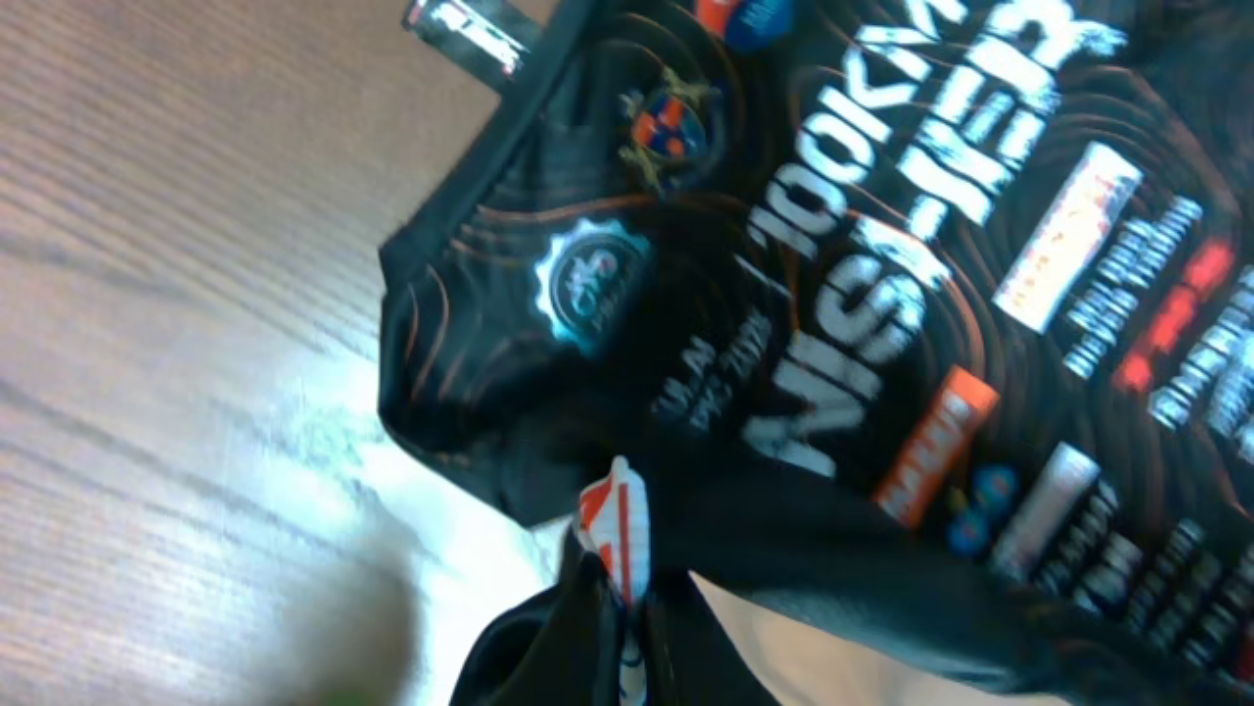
- Tell me the width of the blue KBK logo in the real world. [millimetres]
= 37
- How far into the scene is the blue KBK logo, counting from the camera in millimetres?
= 267
- Compute the real length of the blue KBK logo. [millimetres]
= 53
